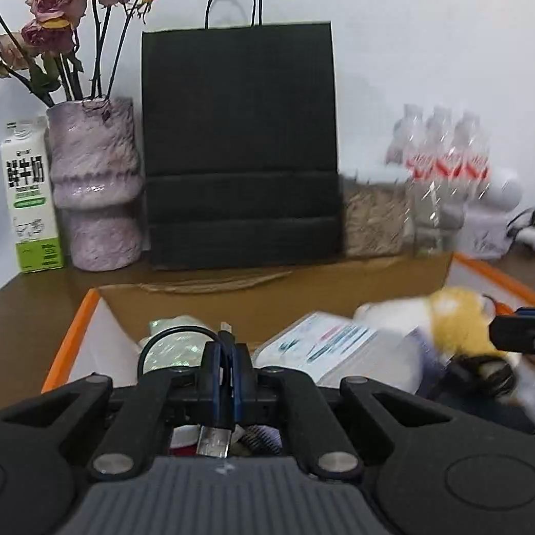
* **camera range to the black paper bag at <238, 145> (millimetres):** 483
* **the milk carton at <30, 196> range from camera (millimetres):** 514
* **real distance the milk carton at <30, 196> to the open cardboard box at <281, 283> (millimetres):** 409
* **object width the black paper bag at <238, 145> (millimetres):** 256
